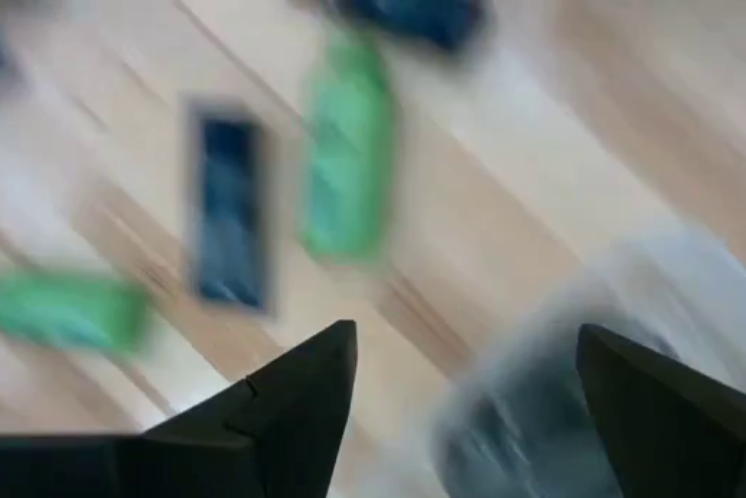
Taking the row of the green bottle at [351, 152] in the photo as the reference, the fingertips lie below it.
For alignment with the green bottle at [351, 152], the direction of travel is left.
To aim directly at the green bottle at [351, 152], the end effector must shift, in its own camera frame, up.
